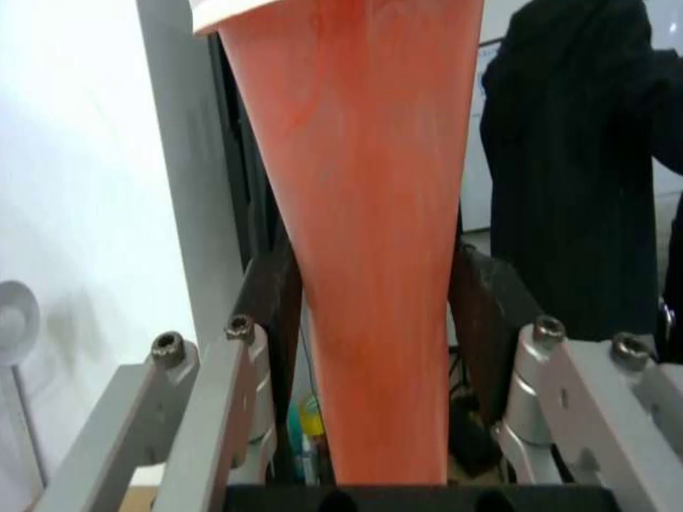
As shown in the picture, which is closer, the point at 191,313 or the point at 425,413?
the point at 425,413

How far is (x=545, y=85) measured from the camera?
2.799ft

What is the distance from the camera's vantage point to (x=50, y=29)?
2.349 ft

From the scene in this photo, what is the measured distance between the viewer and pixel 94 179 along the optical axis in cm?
75.3

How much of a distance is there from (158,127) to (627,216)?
1.077m

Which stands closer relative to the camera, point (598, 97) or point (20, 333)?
point (20, 333)

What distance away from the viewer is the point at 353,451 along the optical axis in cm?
13.0

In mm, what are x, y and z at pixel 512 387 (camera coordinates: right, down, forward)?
(44, 25, 90)

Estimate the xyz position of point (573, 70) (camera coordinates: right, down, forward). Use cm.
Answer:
(55.7, -33.3, 83.0)

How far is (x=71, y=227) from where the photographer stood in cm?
78.6

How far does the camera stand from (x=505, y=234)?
0.962m

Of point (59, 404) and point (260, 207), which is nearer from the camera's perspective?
point (260, 207)

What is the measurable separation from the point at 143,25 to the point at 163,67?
0.064 metres

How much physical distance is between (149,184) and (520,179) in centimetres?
89.0

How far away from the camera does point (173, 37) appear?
0.758 metres

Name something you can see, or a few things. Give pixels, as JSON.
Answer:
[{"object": "cup", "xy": [371, 213]}]

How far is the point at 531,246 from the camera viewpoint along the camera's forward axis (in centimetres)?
90.2

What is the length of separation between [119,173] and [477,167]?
7.548 ft
